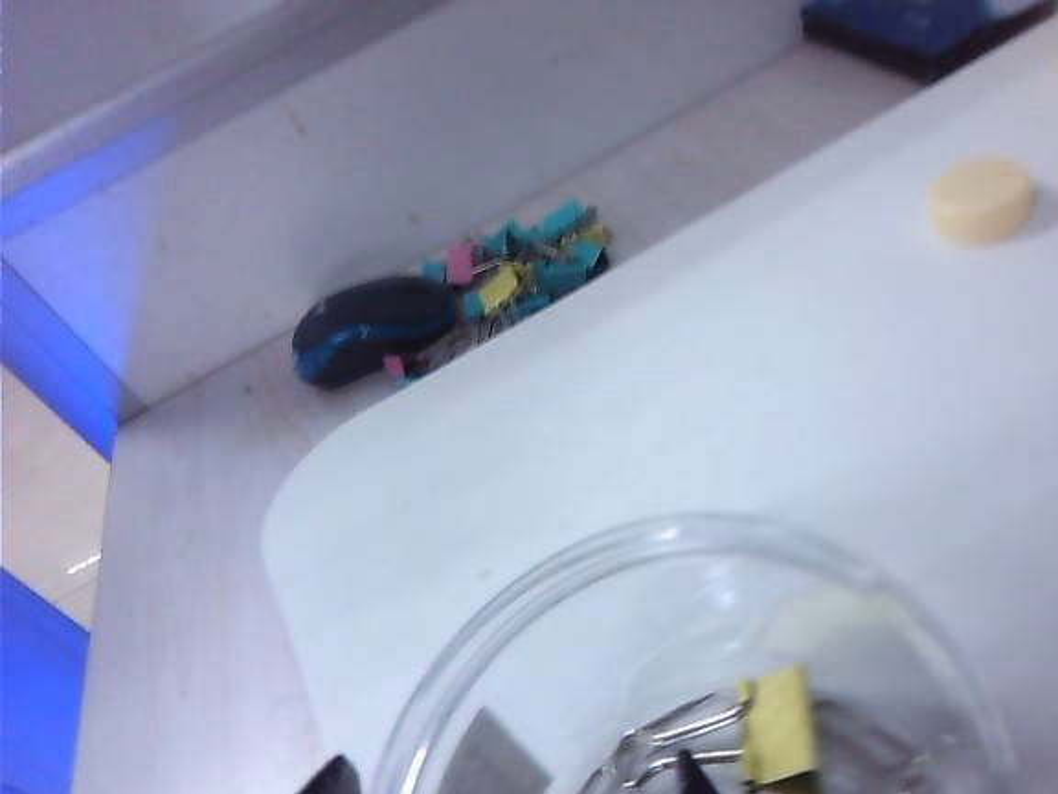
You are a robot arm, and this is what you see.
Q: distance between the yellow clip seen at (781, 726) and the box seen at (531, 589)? 64mm
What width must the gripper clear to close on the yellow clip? 16mm
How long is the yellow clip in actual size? 25mm
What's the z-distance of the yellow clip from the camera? 181mm
